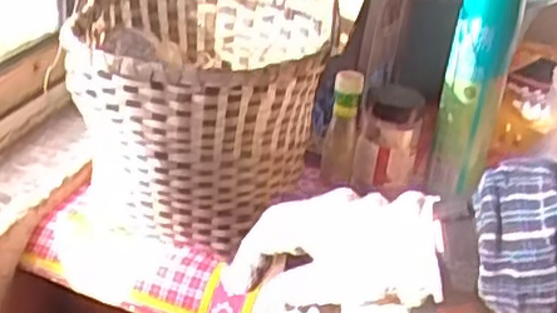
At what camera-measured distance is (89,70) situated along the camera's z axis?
2.289 feet

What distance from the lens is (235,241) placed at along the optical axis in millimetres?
804

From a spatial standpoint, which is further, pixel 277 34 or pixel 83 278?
pixel 277 34

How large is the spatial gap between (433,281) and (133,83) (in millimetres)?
304

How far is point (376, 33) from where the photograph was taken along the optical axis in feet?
3.063

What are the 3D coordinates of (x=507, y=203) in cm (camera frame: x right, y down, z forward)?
(13.6, 2.8, 50.6)

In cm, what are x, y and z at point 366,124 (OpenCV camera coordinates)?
(9.5, -3.5, 90.7)

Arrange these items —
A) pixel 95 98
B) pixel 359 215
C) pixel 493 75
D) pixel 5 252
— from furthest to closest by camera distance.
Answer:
1. pixel 493 75
2. pixel 5 252
3. pixel 95 98
4. pixel 359 215

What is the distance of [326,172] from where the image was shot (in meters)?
0.933

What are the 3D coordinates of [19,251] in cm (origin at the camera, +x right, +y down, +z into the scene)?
(-25.9, 9.5, 82.0)

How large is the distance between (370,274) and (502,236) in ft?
0.291

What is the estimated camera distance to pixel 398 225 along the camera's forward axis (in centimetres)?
54.6

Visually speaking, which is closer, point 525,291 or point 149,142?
point 525,291

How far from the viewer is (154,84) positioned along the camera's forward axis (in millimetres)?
688

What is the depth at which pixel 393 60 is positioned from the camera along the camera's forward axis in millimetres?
1025

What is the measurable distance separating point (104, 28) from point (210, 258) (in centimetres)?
25.7

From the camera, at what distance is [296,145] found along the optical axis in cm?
80.1

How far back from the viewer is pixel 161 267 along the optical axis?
32.06 inches

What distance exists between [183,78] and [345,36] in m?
0.245

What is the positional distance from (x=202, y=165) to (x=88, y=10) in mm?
194

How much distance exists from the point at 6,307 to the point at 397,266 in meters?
0.486

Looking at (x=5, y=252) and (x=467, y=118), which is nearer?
(x=5, y=252)

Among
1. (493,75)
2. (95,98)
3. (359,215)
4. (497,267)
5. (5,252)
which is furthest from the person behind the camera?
(493,75)
